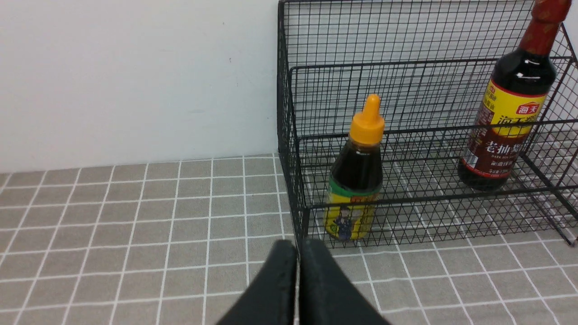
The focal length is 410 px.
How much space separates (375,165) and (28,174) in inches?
18.96

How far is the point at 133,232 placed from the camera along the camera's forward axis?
1.656ft

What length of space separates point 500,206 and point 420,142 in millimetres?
155

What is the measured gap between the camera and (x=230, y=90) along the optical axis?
21.40 inches

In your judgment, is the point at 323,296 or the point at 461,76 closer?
the point at 323,296

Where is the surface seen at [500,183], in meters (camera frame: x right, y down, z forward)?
(0.265, 0.020, 0.517)

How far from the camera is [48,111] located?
1.709ft

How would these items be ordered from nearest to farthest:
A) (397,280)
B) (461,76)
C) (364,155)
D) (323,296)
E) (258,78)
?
(323,296) → (364,155) → (397,280) → (258,78) → (461,76)

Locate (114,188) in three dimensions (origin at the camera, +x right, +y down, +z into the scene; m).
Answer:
(-0.241, 0.029, 0.559)

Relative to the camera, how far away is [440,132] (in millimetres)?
667

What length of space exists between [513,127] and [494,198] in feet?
0.502

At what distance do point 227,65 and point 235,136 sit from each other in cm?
11.4

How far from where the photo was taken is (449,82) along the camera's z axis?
0.605m

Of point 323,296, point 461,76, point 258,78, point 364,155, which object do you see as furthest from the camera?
point 461,76

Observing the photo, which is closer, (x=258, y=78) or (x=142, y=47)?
(x=142, y=47)

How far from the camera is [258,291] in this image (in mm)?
86

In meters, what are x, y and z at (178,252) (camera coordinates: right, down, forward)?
(-0.133, 0.101, 0.486)

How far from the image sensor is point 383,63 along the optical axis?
538 mm

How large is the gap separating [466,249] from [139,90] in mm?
458

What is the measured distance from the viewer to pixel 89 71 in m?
0.493

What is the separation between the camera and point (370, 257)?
19.28 inches

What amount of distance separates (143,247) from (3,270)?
0.149m

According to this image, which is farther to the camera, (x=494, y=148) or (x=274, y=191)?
(x=274, y=191)
